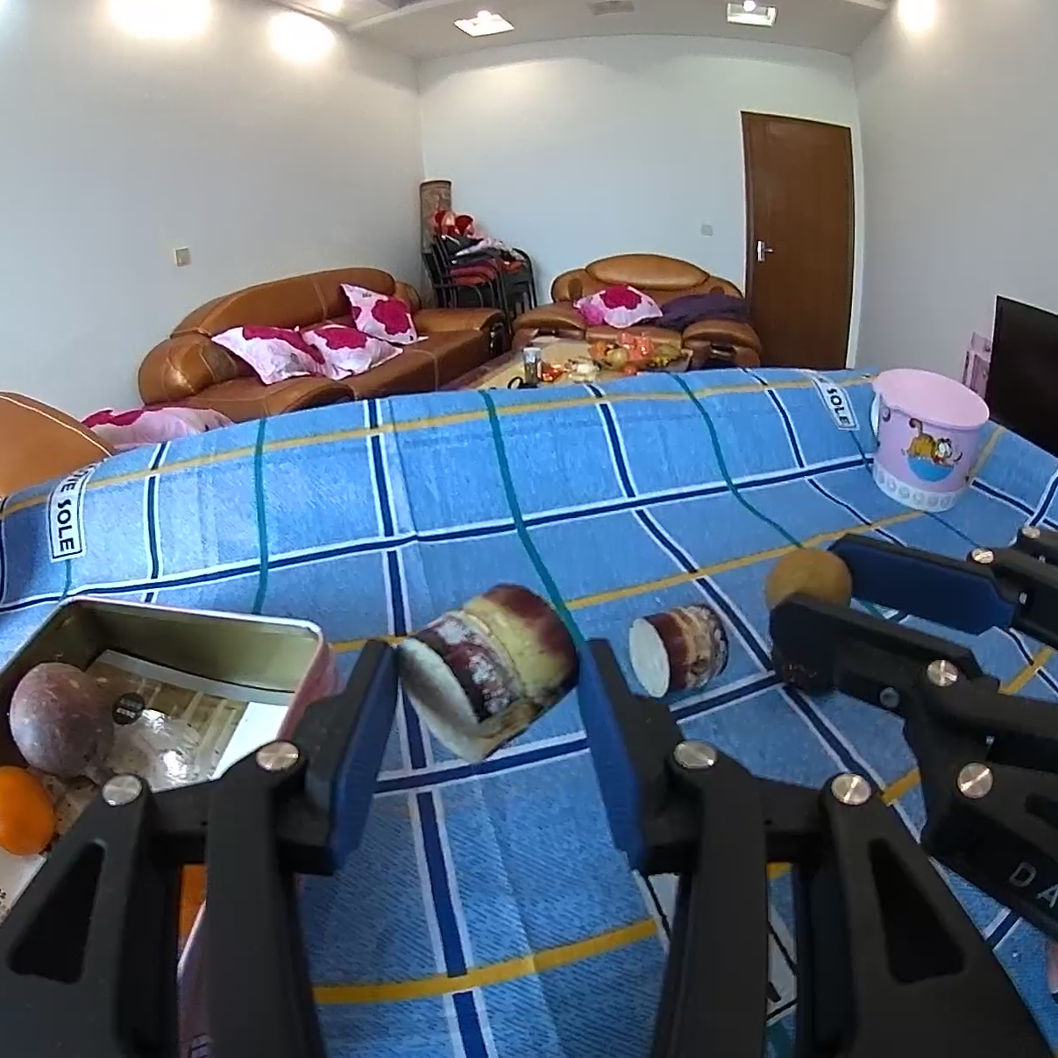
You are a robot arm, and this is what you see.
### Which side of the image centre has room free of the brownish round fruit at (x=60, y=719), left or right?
right

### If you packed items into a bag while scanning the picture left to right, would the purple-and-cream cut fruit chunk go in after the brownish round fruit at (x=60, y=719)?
yes

